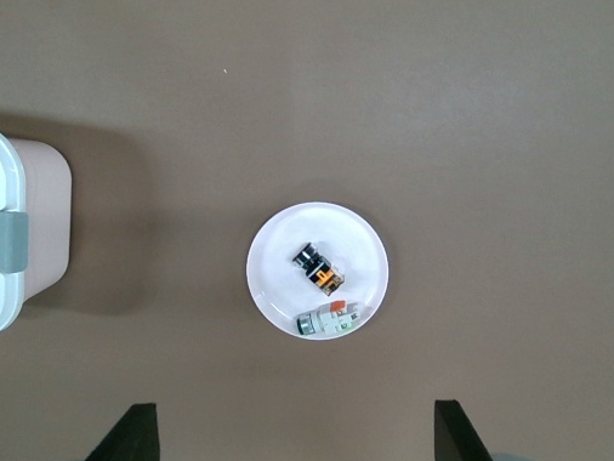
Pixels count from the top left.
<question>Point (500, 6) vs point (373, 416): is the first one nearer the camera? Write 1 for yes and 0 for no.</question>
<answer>1</answer>
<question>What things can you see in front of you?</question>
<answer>A plate, two small toy-like objects and a container</answer>
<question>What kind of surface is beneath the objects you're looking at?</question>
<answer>A plain, smooth brownish-grey surface</answer>
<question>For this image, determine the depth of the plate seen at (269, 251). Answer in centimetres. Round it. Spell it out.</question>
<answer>Sixty-three centimetres</answer>
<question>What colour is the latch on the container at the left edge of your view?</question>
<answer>The latch is a muted blue-green.</answer>
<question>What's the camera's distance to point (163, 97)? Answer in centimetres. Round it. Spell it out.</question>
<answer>Sixty-one centimetres</answer>
